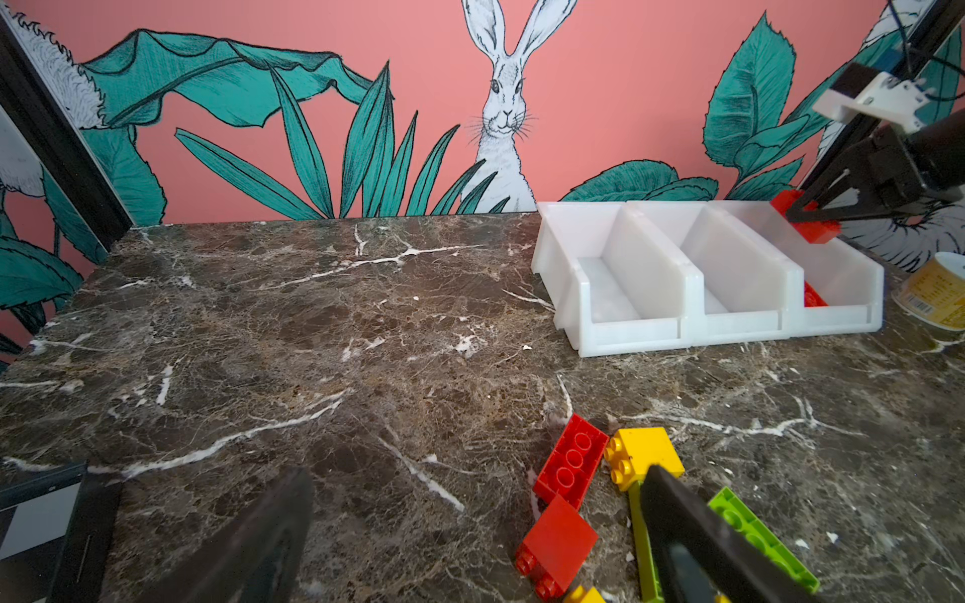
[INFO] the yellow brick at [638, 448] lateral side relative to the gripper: right
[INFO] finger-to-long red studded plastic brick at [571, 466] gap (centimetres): 17.7
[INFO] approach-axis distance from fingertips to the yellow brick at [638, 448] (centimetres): 11.4
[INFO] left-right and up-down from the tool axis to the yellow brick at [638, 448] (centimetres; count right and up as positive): [12.4, -12.5]
